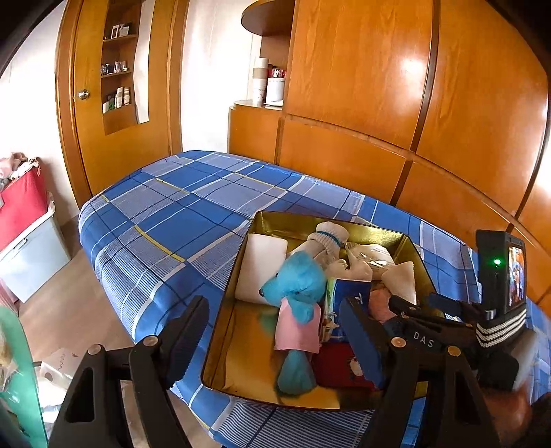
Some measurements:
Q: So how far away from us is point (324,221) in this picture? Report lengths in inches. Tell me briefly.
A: The distance between the lens and point (324,221) is 13.4 inches.
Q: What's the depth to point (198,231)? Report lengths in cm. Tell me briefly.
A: The estimated depth of point (198,231) from the camera is 36.0 centimetres.
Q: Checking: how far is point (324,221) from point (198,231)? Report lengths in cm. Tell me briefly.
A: From point (324,221) to point (198,231) it is 21.8 centimetres.
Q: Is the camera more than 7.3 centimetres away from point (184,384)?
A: Yes.
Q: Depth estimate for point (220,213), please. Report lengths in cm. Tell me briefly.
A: Seen from the camera, point (220,213) lies at a depth of 40.7 centimetres.
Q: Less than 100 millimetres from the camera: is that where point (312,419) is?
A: No.
